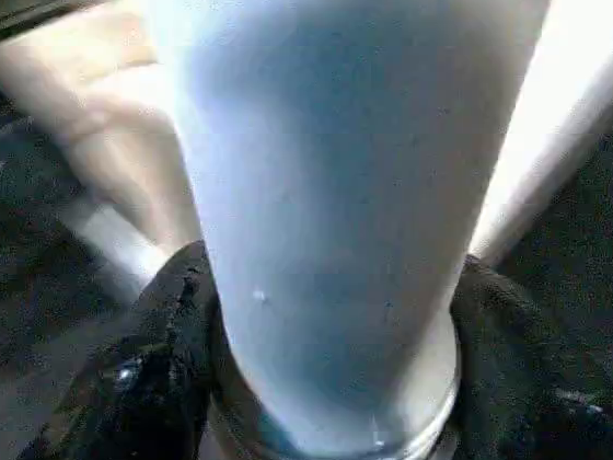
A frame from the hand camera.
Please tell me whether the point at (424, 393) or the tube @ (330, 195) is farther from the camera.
the point at (424, 393)
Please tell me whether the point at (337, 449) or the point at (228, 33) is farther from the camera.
the point at (337, 449)
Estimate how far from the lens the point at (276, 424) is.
76 mm
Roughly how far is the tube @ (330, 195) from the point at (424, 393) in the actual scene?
46 mm
